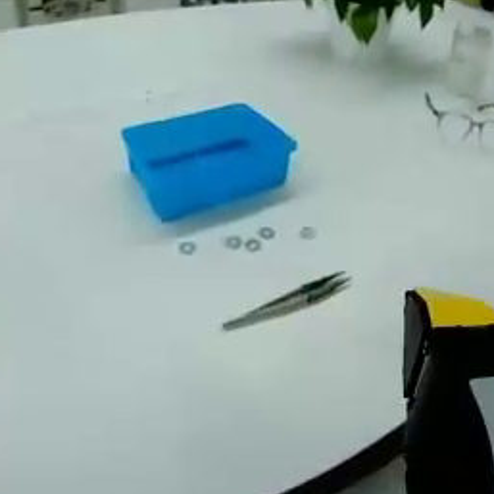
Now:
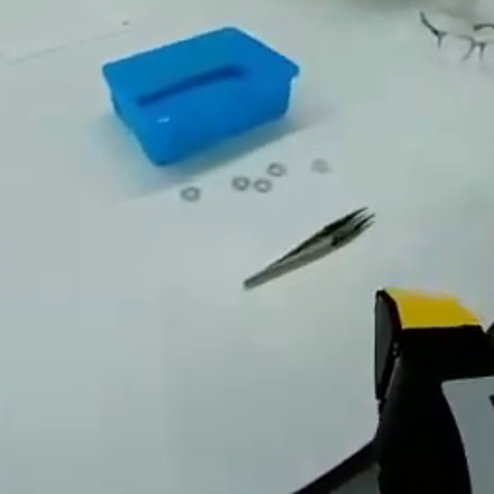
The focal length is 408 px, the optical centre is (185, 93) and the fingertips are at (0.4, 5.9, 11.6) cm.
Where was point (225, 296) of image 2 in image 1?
[210, 337]
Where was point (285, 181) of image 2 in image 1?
[273, 243]
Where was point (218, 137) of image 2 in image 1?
[219, 200]
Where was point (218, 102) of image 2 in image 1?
[221, 170]
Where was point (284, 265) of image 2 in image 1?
[261, 315]
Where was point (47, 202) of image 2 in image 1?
[59, 242]
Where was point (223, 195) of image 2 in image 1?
[217, 251]
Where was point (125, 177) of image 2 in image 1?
[131, 230]
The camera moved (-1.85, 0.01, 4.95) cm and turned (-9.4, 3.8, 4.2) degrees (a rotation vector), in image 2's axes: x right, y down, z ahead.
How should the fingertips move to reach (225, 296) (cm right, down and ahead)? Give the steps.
Match in image 1: (210, 337)
Lens distortion: too large to triangulate
Depth by eye ≈ 25.5 cm
Right of the camera ≈ 2.8 cm
Down from the camera ≈ 14.0 cm
From the fingertips = (right, down, depth) - fingertips = (2.8, 14.0, 25.5) - (0.4, 5.9, 11.6) = (2.4, 8.1, 13.9) cm
If I closed now, would that point be between the fingertips? no
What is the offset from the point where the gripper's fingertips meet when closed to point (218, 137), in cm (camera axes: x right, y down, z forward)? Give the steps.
Match in image 1: (219, 200)
Lens distortion: too large to triangulate
Depth by eye ≈ 38.3 cm
Right of the camera = (x - centre x) · depth / focal length = (218 - 185) · 38.3 / 408 = 3.1 cm
Down from the camera = (y - centre y) · depth / focal length = (137 - 93) · 38.3 / 408 = 4.1 cm
From the fingertips = (right, down, depth) - fingertips = (3.1, 4.1, 38.3) - (0.4, 5.9, 11.6) = (2.7, -1.8, 26.7) cm
If I closed now, would that point be between the fingertips? no
